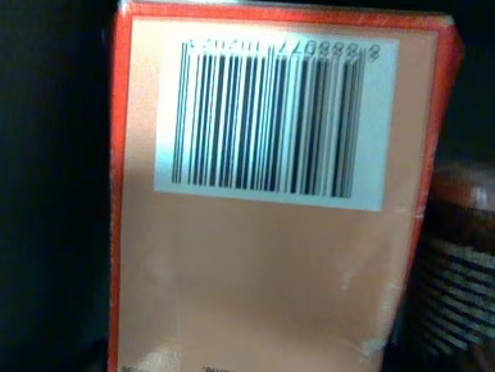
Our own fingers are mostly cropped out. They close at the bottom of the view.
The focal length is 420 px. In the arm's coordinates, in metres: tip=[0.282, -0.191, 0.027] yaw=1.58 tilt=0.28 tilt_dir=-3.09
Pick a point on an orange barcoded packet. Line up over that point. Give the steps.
Orange barcoded packet: at (280, 99)
Spot straight below the gripper: (235, 362)
Error right in the picture ≈ 0.008 m
Error up in the picture ≈ 0.057 m
Picture right, in the arm's axes = (cos(yaw), sin(yaw)) = (cos(1.58), sin(1.58)) = (-0.009, 1.000)
Picture up, in the arm's axes = (-sin(yaw), cos(yaw)) = (-1.000, -0.009)
Move = error right × picture right + error up × picture up = 0.008 × (-0.009, 1.000) + 0.057 × (-1.000, -0.009) = (-0.057, 0.007) m
Goal = tip + move = (0.282, -0.191) + (-0.057, 0.007) = (0.225, -0.184) m
Length of the move = √((-0.057)² + 0.007²) = 0.057 m
Already lined up (within 0.02 m)? 0.057 ≥ 0.02, so no
